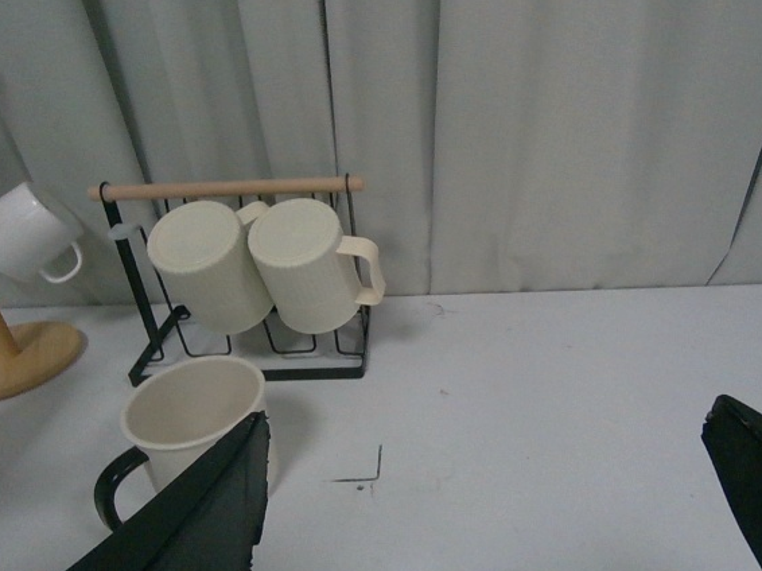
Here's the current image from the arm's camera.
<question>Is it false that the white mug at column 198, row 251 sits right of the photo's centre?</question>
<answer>yes</answer>
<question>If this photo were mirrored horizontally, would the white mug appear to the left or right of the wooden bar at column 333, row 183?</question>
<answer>right</answer>
